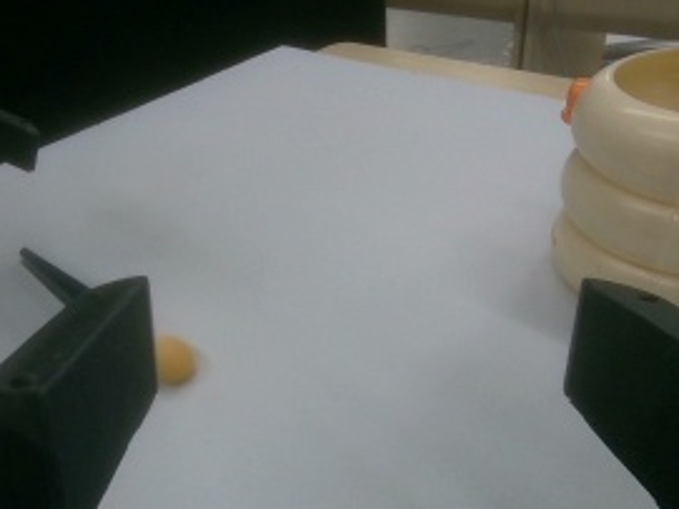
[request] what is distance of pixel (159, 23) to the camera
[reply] 38.5 inches.
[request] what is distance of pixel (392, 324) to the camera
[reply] 10.8 inches.
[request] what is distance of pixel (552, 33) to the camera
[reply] 66.9 inches.
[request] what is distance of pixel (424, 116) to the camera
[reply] 18.1 inches.
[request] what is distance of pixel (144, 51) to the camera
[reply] 38.2 inches.
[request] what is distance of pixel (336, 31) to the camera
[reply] 52.8 inches.
